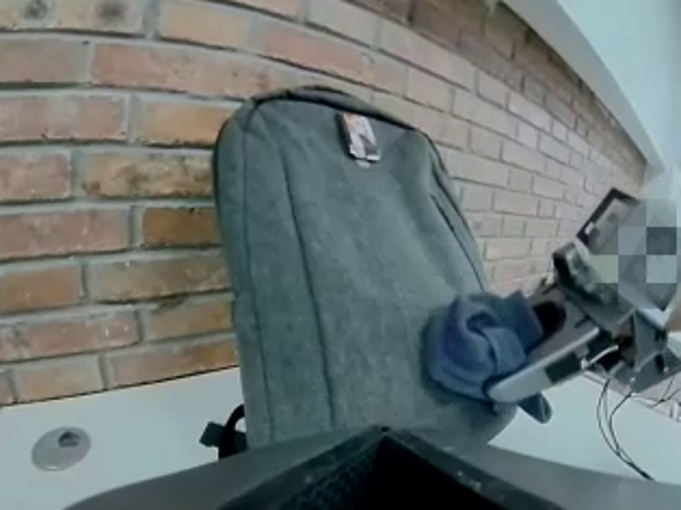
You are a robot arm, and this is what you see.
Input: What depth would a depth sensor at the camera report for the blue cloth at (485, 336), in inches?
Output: 9.6in
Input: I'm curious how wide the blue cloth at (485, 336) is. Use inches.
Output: 2.8in
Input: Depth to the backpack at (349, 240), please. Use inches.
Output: 10.6in
